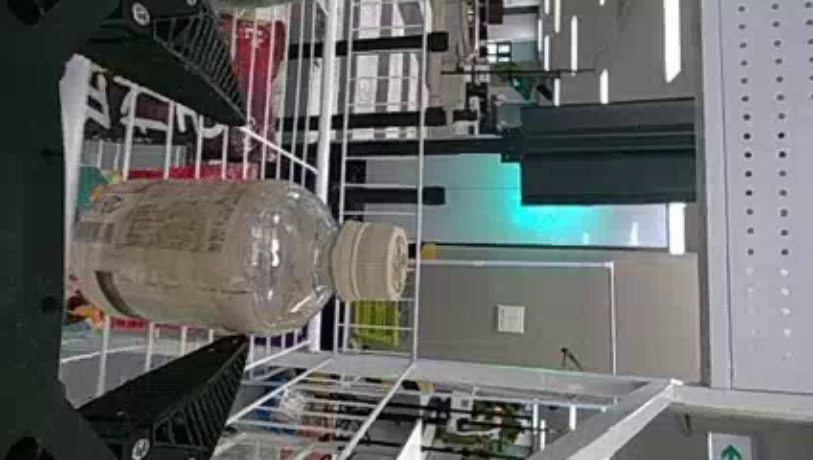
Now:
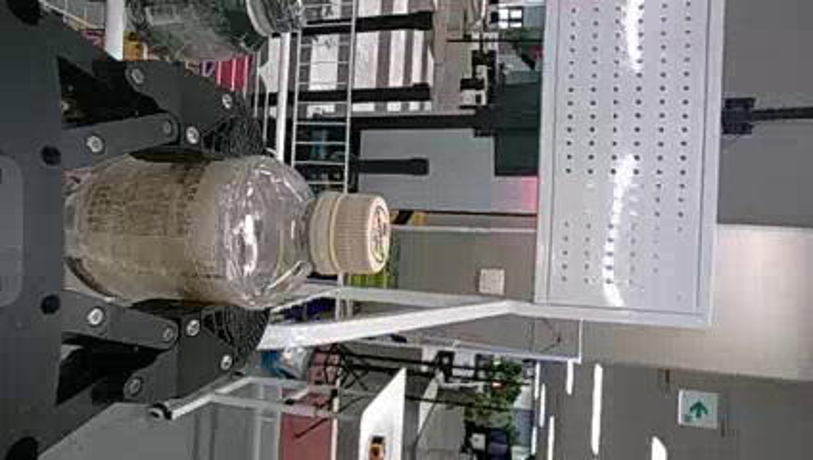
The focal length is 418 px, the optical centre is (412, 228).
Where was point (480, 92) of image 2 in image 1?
[473, 123]
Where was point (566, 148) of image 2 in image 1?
[744, 162]
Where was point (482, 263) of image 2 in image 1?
[500, 299]
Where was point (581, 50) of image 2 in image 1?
[757, 28]
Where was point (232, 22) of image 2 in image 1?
out of view
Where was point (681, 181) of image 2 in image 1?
out of view
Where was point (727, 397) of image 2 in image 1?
[761, 441]
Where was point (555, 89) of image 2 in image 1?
[721, 81]
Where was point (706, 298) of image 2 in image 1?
out of view
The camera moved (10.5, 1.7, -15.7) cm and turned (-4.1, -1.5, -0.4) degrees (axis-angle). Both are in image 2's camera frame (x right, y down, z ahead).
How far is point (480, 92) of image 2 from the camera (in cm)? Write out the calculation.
Same point in image 1: (473, 123)
Lens distortion: small
With the camera's turn undone = (473, 123) rotated by (4.1, 1.5, 0.4) degrees = (486, 91)
Parallax in x = 486 - 480 = 6 px, too small to triangulate
Estimated depth ≈ 873.3 cm
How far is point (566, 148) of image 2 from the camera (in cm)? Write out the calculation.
Same point in image 1: (744, 162)
Lens distortion: small
With the camera's turn undone = (744, 162) rotated by (4.1, 1.5, 0.4) degrees = (768, 132)
Parallax in x = 768 - 566 = 202 px
Pixels from centre = 768 - 412 = 356 px
Depth = (focal length · move right - pixels from centre · move ahead) / parallax = (418 · 10.5 - 356 · (-15.7)) / 202 = (4389 - (-5589.2)) / 202 = 9978.2 / 202 = 49.4 cm
